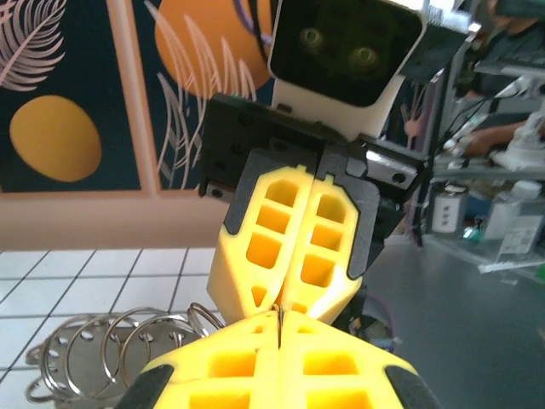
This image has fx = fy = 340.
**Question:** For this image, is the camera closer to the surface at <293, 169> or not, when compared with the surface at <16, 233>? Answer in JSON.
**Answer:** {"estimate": true}

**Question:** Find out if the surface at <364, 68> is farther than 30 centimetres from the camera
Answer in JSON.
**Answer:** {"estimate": false}

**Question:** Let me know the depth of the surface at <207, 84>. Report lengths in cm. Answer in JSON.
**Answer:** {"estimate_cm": 65.2}

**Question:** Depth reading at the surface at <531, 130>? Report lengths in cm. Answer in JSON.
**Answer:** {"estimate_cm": 108.3}

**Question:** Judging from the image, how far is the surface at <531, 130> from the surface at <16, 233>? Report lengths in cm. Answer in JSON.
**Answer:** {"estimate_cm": 150.3}

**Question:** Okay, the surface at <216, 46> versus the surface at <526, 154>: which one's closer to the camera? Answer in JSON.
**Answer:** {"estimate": "surface at <216, 46>"}

